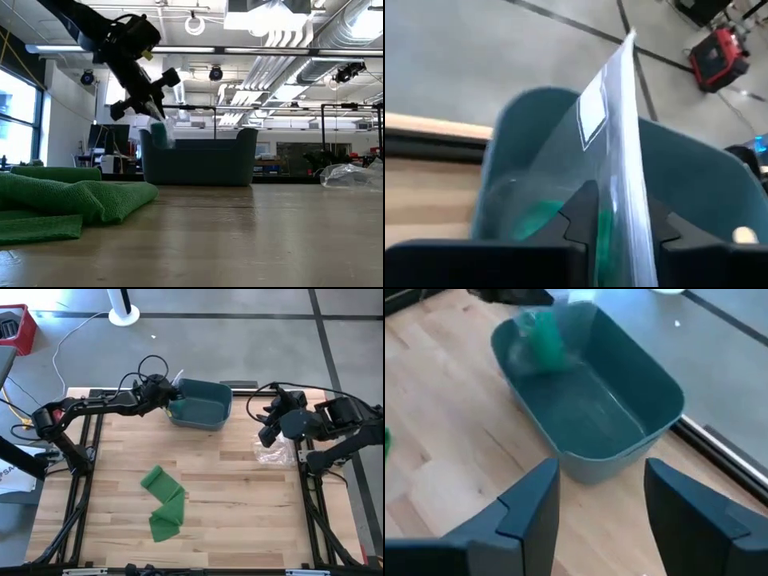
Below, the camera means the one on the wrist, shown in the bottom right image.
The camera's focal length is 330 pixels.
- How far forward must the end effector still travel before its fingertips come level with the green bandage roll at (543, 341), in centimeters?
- Estimated 44.2 centimeters.
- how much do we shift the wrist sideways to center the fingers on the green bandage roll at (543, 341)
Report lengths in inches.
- 2.3 inches to the left to line up with the green bandage roll at (543, 341).
